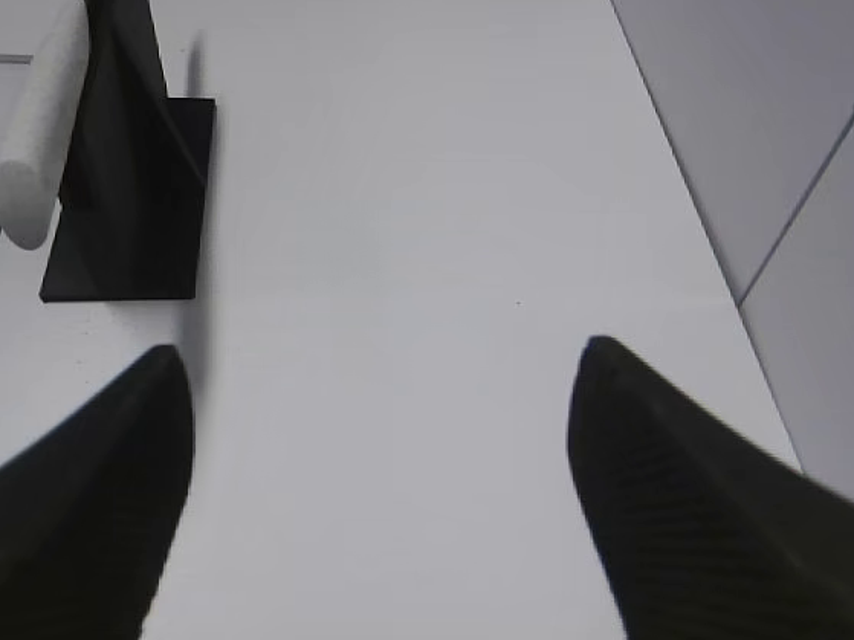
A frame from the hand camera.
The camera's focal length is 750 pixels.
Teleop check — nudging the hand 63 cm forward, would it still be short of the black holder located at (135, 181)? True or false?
False.
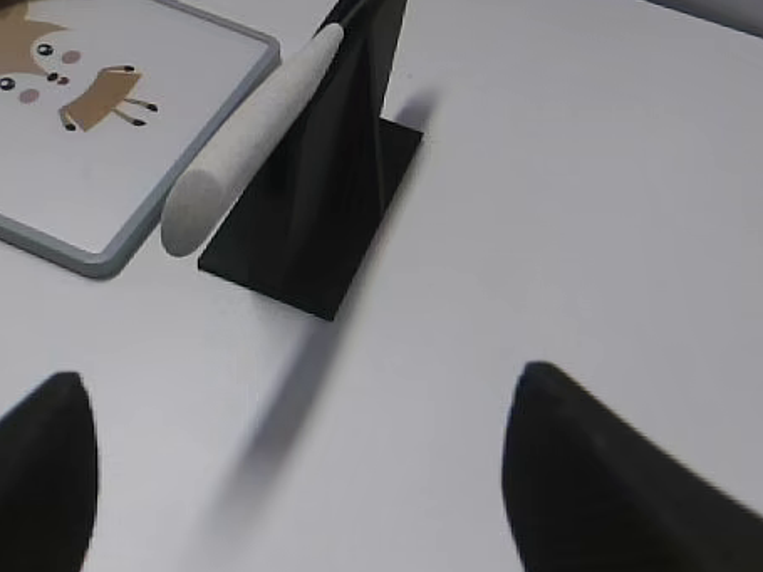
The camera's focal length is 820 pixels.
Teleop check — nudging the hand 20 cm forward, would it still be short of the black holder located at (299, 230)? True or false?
True.
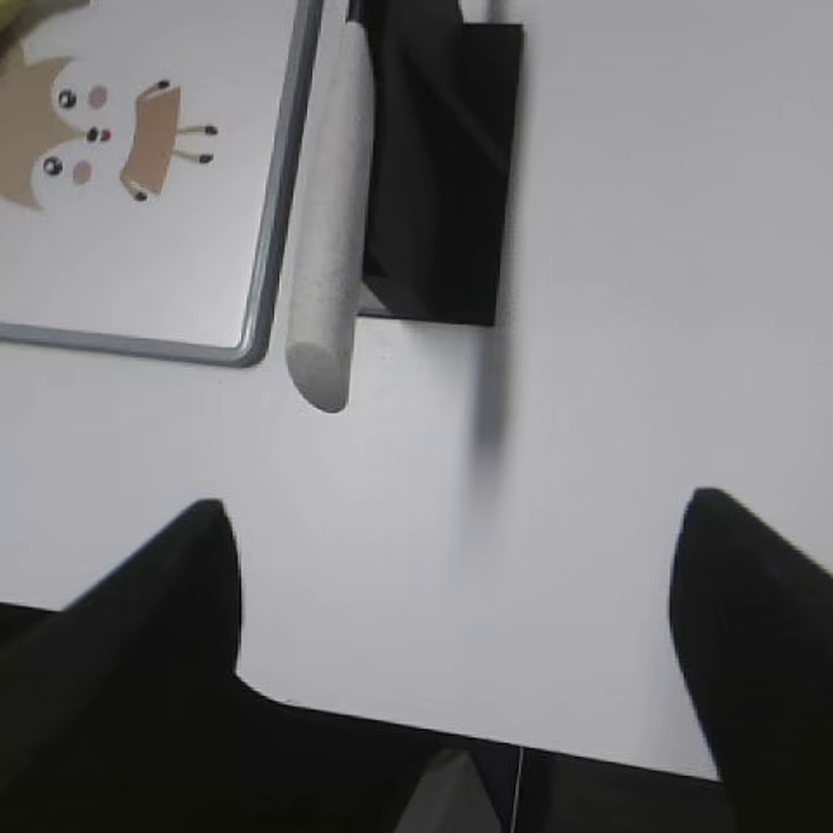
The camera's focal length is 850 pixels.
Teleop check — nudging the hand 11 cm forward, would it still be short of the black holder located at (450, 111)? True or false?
True.
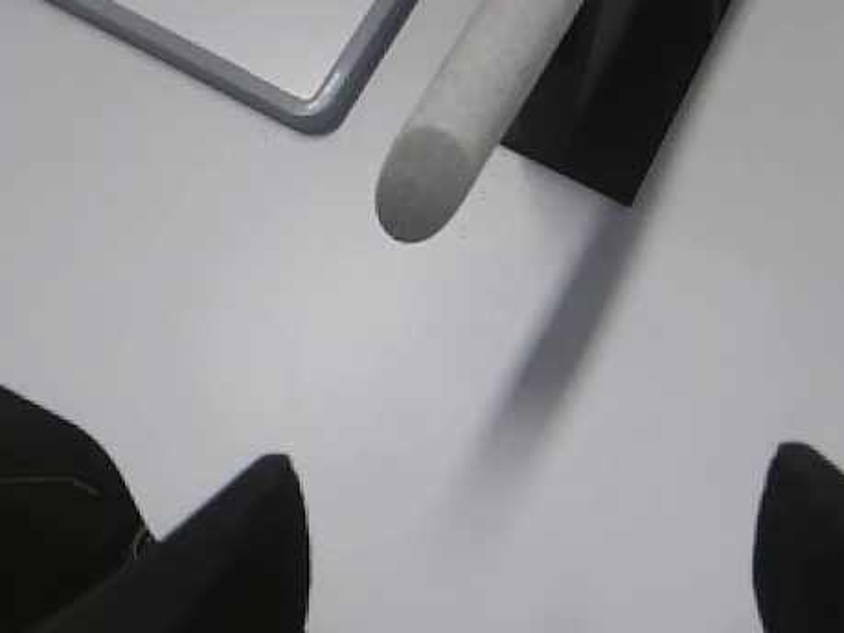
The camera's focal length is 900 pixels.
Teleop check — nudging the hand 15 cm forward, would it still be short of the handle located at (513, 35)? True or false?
False.
